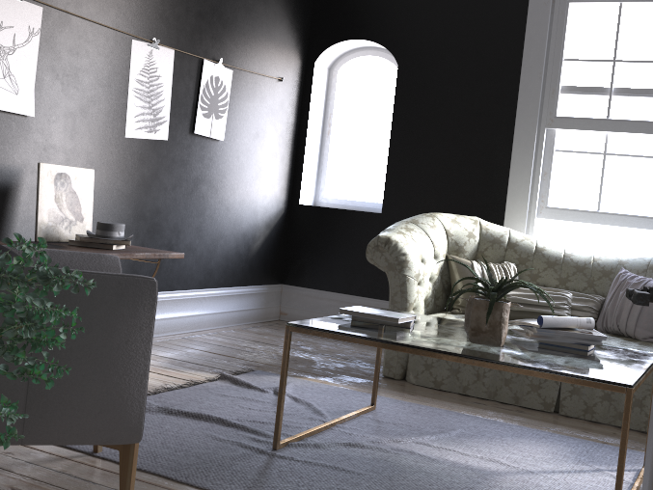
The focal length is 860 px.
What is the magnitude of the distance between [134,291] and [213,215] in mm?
4122

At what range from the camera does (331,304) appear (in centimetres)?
770

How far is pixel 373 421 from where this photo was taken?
4.47 m

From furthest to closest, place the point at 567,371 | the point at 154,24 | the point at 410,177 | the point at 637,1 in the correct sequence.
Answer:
the point at 410,177 > the point at 637,1 > the point at 154,24 > the point at 567,371

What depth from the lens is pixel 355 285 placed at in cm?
762

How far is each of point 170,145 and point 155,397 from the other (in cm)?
234

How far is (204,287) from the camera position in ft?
22.5

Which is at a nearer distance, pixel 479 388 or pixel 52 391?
pixel 52 391

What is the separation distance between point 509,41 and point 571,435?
142 inches

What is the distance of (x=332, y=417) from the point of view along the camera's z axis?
445 cm

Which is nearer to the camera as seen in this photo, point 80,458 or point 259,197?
point 80,458

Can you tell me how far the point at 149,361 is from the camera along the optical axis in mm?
2771

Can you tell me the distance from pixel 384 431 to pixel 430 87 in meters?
3.85

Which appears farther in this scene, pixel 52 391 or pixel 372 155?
pixel 372 155

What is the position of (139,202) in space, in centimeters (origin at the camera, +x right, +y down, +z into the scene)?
(-131, -30, 599)

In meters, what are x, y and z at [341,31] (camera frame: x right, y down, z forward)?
(0.14, -1.94, 7.70)

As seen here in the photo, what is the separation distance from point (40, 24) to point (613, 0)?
424 centimetres

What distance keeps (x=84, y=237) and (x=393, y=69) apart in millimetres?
3963

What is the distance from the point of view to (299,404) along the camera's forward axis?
465 cm

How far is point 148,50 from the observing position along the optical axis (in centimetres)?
587

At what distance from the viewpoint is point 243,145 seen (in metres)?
7.09

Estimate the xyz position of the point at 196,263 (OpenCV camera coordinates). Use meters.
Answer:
(-1.02, 0.15, 6.69)

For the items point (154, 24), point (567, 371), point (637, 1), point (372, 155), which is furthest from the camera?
point (372, 155)
